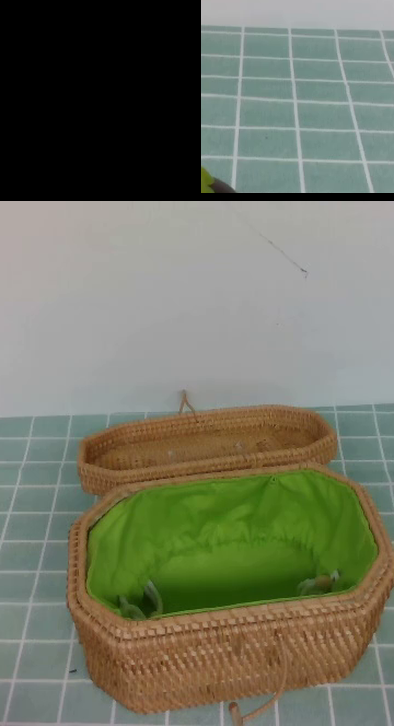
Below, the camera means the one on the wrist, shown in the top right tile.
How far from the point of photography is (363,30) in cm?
63.3

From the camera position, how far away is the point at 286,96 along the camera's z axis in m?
0.500

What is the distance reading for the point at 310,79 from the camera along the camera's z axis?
1.739 feet

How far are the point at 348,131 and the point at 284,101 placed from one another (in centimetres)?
6.7

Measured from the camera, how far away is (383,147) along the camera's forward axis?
0.450m

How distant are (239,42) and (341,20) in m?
0.124

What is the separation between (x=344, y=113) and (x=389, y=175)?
0.284 ft

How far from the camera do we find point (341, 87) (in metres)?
0.524

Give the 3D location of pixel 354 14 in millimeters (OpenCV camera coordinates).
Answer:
(64, -92, 622)

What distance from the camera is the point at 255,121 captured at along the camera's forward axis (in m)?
0.463

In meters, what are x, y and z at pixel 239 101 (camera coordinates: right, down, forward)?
(-0.052, 0.004, 0.486)

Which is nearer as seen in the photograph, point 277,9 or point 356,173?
point 356,173

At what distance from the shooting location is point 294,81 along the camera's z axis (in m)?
0.524

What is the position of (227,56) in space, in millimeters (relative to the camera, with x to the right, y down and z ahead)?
(-70, -40, 550)

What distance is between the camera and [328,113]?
19.09 inches

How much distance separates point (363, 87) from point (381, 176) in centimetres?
13.1

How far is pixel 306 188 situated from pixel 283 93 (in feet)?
0.428

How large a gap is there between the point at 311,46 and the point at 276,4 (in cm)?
6.3

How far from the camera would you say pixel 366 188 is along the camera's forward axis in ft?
1.326
